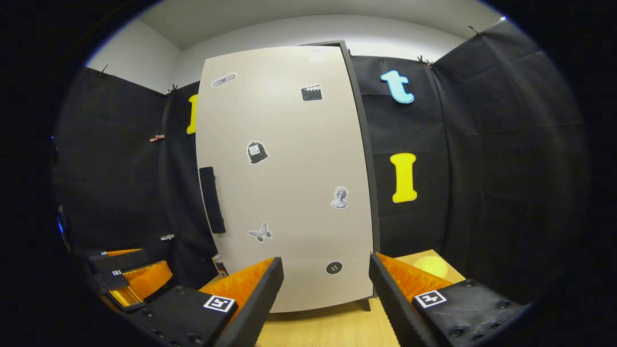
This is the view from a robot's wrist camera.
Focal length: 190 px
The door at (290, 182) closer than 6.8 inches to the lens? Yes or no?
Yes

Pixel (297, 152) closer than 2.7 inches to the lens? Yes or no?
No

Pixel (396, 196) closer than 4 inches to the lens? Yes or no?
No

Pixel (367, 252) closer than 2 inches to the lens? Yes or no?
No

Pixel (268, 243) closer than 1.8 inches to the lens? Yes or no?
No

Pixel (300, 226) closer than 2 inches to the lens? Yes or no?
No

